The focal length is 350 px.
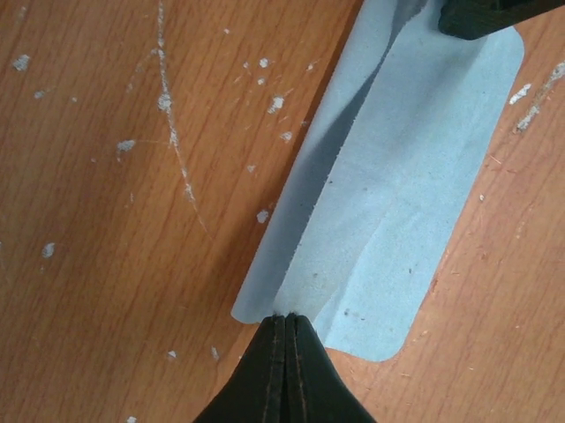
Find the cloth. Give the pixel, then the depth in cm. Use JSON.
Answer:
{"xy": [397, 204], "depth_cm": 12.6}

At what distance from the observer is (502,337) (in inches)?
5.21

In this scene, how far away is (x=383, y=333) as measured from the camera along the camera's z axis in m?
0.130

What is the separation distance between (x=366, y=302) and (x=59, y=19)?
0.150m

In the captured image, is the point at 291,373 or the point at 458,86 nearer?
the point at 291,373

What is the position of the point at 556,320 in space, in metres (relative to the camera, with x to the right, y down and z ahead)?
(0.107, 0.042, 0.132)

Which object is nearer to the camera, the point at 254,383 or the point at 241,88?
the point at 254,383

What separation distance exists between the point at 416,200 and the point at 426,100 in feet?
0.117

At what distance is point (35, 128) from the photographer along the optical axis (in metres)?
0.123

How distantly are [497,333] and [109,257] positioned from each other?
15.0cm

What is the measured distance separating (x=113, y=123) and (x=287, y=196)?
0.068 meters

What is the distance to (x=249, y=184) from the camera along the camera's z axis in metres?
0.126

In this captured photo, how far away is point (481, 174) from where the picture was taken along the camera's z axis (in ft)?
0.419

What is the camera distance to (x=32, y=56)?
0.121 metres

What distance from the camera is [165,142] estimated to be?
124mm

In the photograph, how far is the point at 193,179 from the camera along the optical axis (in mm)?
126

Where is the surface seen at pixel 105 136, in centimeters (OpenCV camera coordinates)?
(-6.3, -2.8, 12.4)
